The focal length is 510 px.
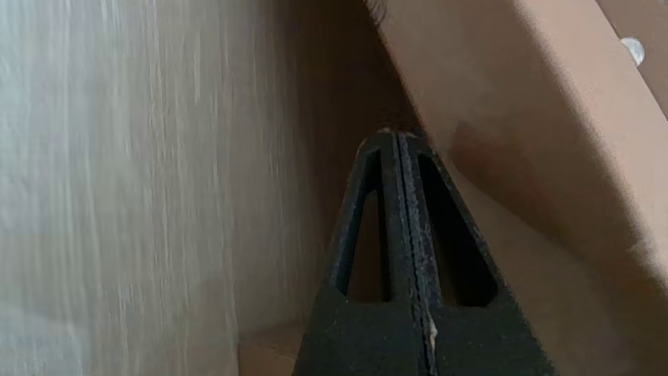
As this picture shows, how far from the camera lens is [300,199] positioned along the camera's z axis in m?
0.245

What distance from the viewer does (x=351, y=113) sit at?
28.4 cm

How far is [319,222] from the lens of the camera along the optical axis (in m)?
0.252

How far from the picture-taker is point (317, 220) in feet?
0.826

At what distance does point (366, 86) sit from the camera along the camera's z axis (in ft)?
0.969

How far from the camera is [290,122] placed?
0.812 ft

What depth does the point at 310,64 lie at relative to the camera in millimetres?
264

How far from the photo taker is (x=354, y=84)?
290 mm
